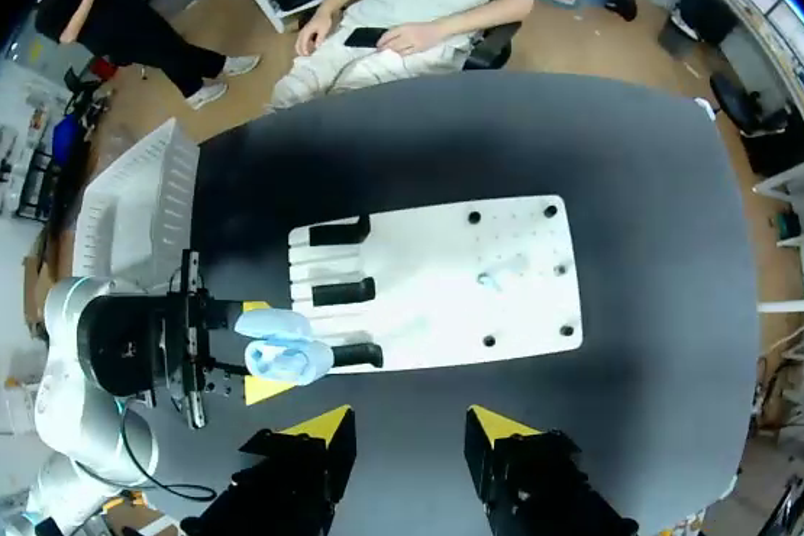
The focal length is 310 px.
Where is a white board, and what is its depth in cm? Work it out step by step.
Location: (471, 293)
Edge pixels: (425, 208), (443, 365)
Size in the image = sqrt((443 - 425)**2 + (365 - 208)**2) = 158 px
True size ~ 15.7 cm
Depth = focal length * true size / size in the image = 310 * 15.7 / 158 = 30.8 cm
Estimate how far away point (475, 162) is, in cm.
30.3
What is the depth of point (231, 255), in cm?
32.8
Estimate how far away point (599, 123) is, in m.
0.289
